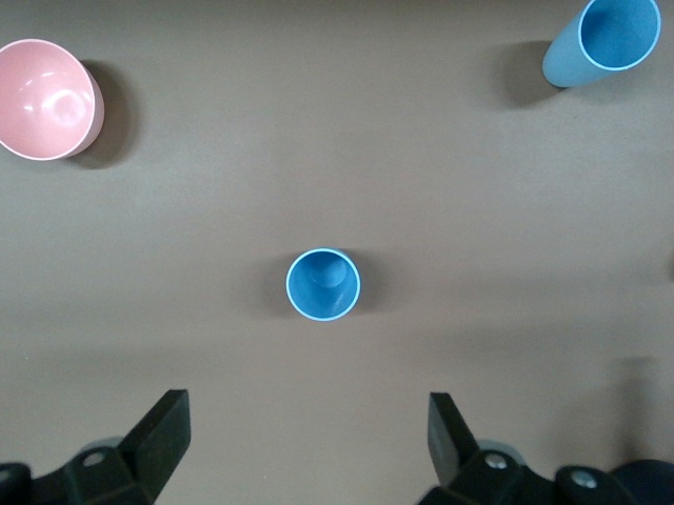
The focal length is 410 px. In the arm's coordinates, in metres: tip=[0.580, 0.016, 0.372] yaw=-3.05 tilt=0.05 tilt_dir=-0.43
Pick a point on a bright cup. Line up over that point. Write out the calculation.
Bright cup: pixel (323, 278)
Where the gripper would land: (340, 273)
Error right in the picture ≈ -0.022 m
Error up in the picture ≈ -0.007 m
Picture right, in the arm's axes = (cos(yaw), sin(yaw)) = (cos(-3.05), sin(-3.05)) = (-0.996, -0.091)
Picture up, in the arm's axes = (-sin(yaw), cos(yaw)) = (0.091, -0.996)
Move = error right * picture right + error up * picture up = -0.022 * (-0.996, -0.091) + (-0.007) * (0.091, -0.996) = (0.021, 0.009) m
Target = tip + move = (0.580, 0.016) + (0.021, 0.009) = (0.601, 0.025) m
Length of the move = sqrt(0.021^2 + 0.009^2) = 0.023 m
Lined up before moving (within 0.02 m)? 0.023 >= 0.02, so no
